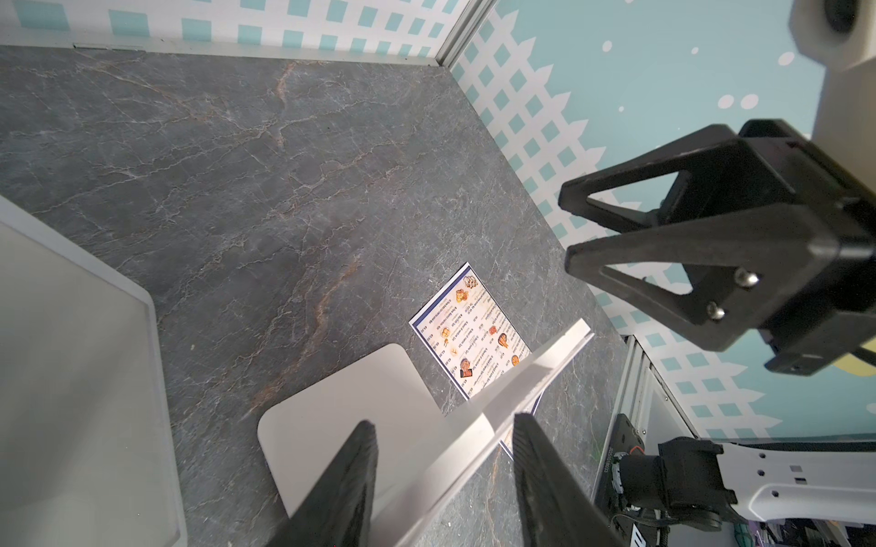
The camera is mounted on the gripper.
Operator: The menu: how far in front of the fingers, along the direction the hand points, in cm?
Robot: I'd say 27.0 centimeters.
Operator: can u tell if the menu is left or right of gripper
Robot: Pretty sure it's right.
